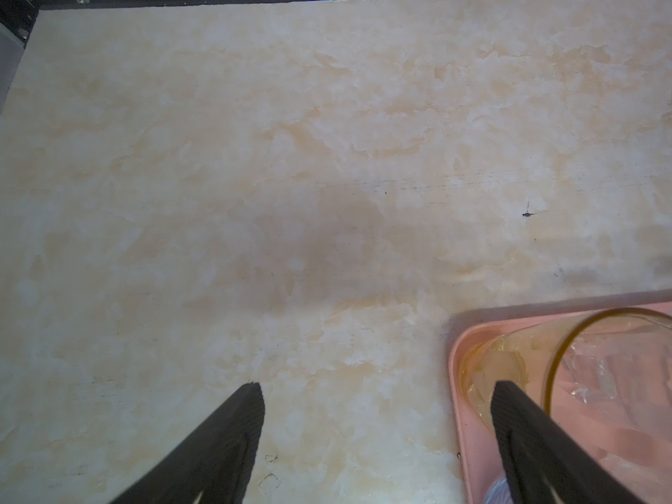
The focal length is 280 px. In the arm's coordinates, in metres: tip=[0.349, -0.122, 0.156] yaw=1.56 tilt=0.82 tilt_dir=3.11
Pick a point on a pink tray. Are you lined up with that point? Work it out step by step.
Pink tray: at (484, 471)
Going straight down, the gripper lands at: (369, 372)
Error right in the image ≈ 0.085 m
Error up in the image ≈ -0.065 m
Image right, in the arm's axes = (cos(yaw), sin(yaw)) = (cos(1.56), sin(1.56)) = (0.011, 1.000)
Image up, in the arm's axes = (-sin(yaw), cos(yaw)) = (-1.000, 0.011)
Move = error right × image right + error up × image up = 0.085 × (0.011, 1.000) + (-0.065) × (-1.000, 0.011) = (0.066, 0.084) m
Goal = tip + move = (0.349, -0.122) + (0.066, 0.084) = (0.415, -0.038) m
Length of the move = √(0.066² + 0.084²) = 0.107 m
Lined up (within 0.02 m)? 0.107 ≥ 0.02, so no
